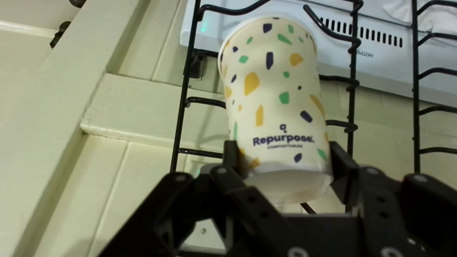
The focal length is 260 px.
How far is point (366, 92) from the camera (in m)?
0.478
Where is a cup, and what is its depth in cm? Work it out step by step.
Location: (267, 63)
Edge pixels: (261, 15), (286, 204)
Span in pixels = √((286 − 261)² + (204 − 15)²) = 191 px
True span ≈ 12.9 cm
Depth = focal length × true span / span in pixels = 260 × 12.9 / 191 = 17.6 cm
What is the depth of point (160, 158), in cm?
35.9
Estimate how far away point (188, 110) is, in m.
0.391
